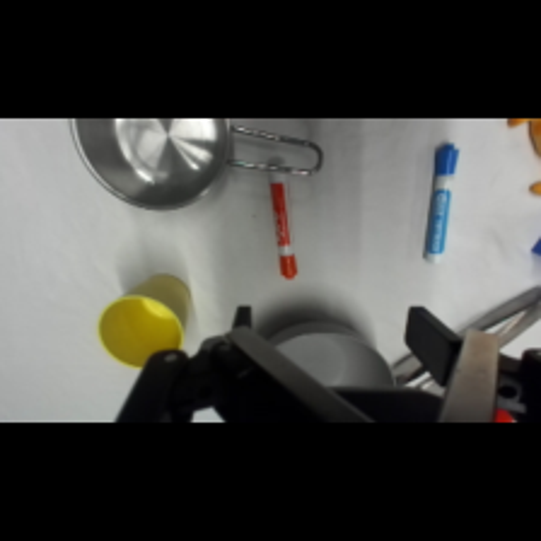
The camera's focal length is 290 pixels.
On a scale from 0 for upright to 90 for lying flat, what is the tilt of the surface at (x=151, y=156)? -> 88°
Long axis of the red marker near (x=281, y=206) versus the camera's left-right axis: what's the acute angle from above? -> 82°
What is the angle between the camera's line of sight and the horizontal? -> 71°
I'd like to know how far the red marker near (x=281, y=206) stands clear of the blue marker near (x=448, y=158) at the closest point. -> 146 mm
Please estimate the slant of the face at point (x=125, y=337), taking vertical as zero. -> 9°
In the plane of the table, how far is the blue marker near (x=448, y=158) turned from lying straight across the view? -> 87°
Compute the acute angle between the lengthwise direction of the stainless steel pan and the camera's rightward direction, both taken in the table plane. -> 0°
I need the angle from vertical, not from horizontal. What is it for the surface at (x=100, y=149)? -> 7°
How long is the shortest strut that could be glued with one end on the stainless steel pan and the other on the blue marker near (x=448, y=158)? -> 132 mm
